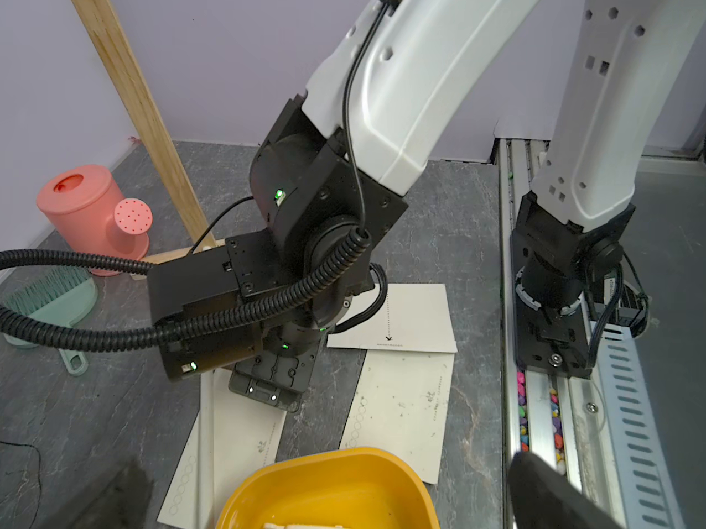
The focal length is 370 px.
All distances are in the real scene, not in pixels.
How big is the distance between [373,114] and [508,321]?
0.358 metres

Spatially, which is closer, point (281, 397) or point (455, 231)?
point (281, 397)

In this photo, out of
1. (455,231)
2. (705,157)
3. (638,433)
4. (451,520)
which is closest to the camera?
(451,520)

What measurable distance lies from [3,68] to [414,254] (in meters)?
0.649

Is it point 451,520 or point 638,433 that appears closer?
point 451,520

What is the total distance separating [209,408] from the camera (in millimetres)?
386

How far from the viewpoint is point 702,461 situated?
1.174 ft

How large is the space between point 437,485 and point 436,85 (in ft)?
1.038

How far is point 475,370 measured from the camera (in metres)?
0.413

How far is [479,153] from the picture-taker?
0.710m

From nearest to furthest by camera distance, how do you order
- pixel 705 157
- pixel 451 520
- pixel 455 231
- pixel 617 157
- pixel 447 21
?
pixel 447 21 < pixel 617 157 < pixel 451 520 < pixel 455 231 < pixel 705 157

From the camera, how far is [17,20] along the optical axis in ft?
1.677

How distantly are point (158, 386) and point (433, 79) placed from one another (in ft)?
1.335

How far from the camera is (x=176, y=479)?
34.5 centimetres

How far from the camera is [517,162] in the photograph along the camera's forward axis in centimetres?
63.8

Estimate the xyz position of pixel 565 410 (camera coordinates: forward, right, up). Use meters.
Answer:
(0.387, 0.206, -0.135)

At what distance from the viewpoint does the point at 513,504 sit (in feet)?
0.295

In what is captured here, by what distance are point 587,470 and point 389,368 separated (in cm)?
19.1

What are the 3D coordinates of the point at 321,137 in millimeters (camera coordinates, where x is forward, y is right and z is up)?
(191, -17, 61)

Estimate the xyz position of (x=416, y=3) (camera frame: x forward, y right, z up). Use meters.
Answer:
(0.150, 0.024, 0.096)

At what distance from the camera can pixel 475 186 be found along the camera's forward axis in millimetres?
605

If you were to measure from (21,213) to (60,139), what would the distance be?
13.7 cm

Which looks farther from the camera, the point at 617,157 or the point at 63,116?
the point at 63,116
